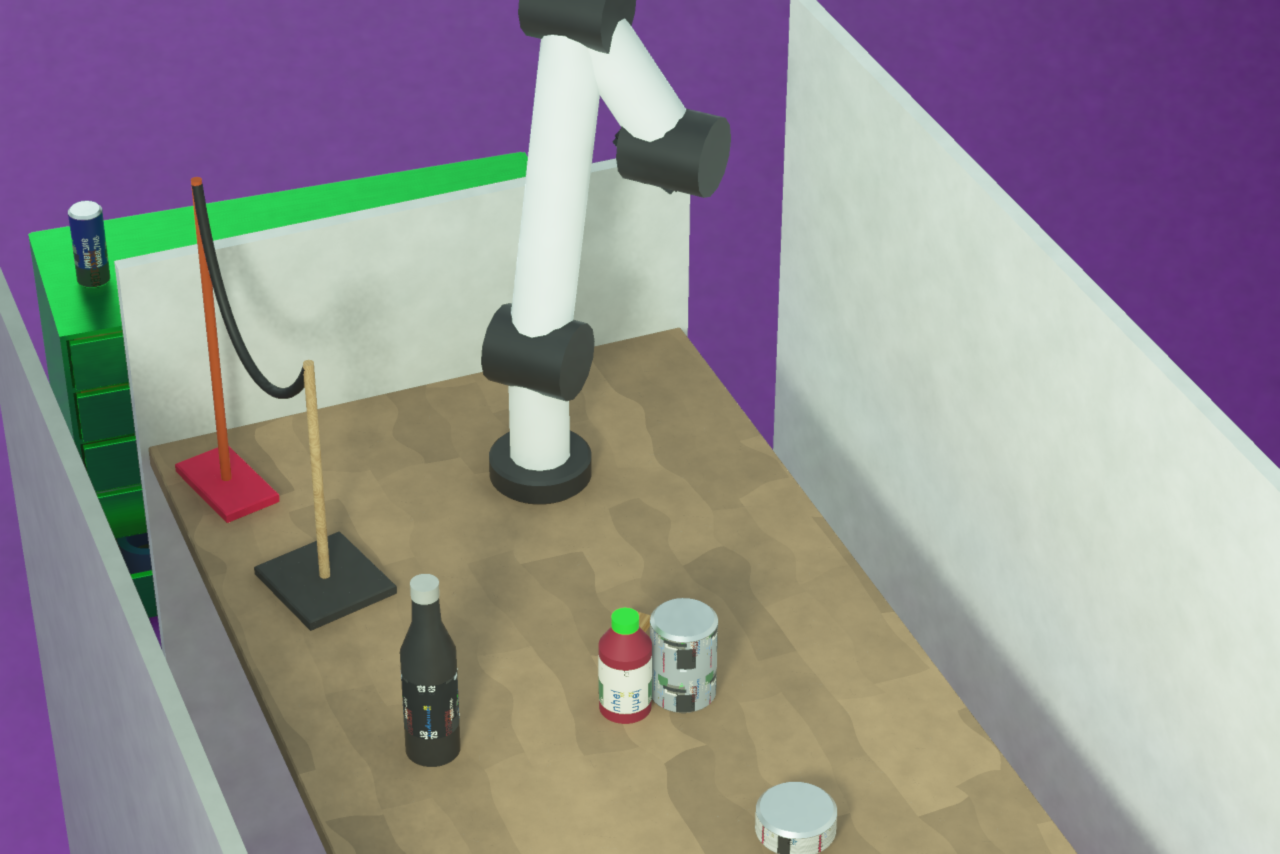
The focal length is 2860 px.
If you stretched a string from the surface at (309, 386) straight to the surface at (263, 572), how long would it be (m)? About 0.28 m
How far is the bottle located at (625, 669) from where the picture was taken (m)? About 3.09 m
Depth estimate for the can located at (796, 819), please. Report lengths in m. About 2.97 m
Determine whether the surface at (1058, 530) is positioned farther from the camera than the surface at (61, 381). No
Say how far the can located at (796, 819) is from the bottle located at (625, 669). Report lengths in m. About 0.26 m
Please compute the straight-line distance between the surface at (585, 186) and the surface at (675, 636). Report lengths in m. About 0.56 m
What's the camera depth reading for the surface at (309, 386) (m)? About 3.16 m
